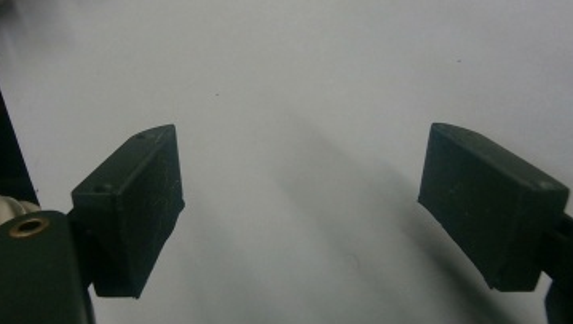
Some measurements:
how far away is point (249,101) from the camera in this shot
No need to be exact. Tell me briefly.
About 17 centimetres.

Distance to point (214,11) exceeds distance to point (315,265) by how much? No need to be exact. Tell me briefly.
Something like 8 centimetres.

Any idea how far point (284,90) is from point (72,64)? No need to be exact. Tell me briefly.
It comes to 17 centimetres.

How far is point (126,162) from where the picture was taken? No need to be exact. Tell me briefly.
8 centimetres, roughly.

Let me know the depth of point (320,37). No need to be exact. Tell me briefly.
Point (320,37) sits about 17 centimetres away.

What's the distance to point (284,90) from the camera position? No need to be exact. Tell me briefly.
I'd estimate 16 centimetres.

Calculate the distance from point (320,37) to point (249,101). No need to be exact. Tell me briefly.
They're about 5 centimetres apart.

